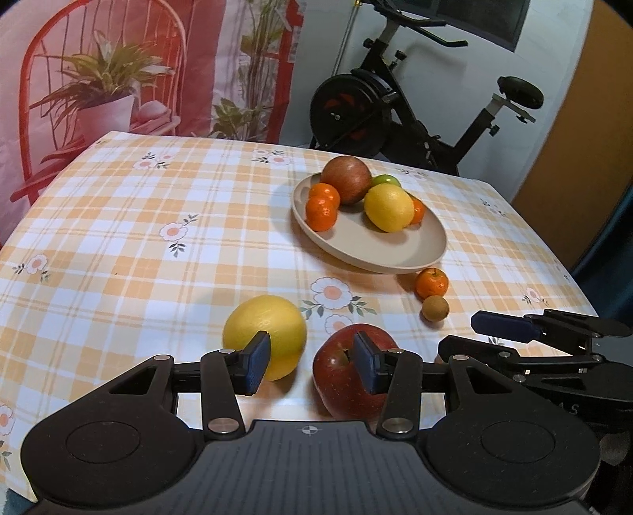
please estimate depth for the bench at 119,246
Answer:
25.8 centimeters
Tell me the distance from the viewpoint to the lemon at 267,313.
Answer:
18.4 centimeters
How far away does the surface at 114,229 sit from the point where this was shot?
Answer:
27.2 centimeters
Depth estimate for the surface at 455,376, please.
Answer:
8.0 centimeters
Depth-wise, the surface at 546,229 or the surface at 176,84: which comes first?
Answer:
The surface at 176,84
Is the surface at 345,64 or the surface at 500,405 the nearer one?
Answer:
The surface at 500,405
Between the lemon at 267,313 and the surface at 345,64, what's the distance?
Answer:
174.7 centimeters
